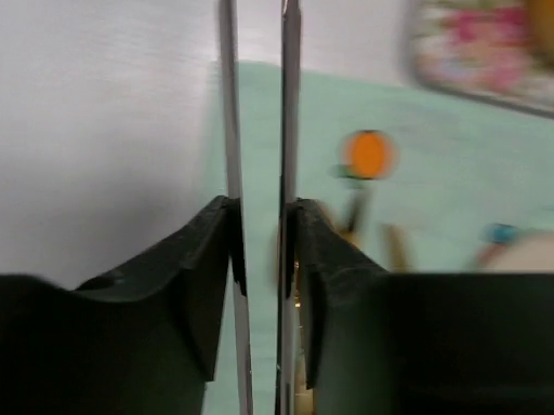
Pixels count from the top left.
Hooking the floral tray at <473, 52> and towing it rightward across the picture would take it which way, toward the centre or away from the centre?
Answer: away from the centre
Ignoring the half of the frame that the part of the pale green cartoon placemat at <477, 165> is missing from, which half remains to look at, left or right?
Answer: right
To tow the floral tray at <473, 52> closer to the centre of the photo, which side of it should the rope be tied to, right or left?
Answer: left
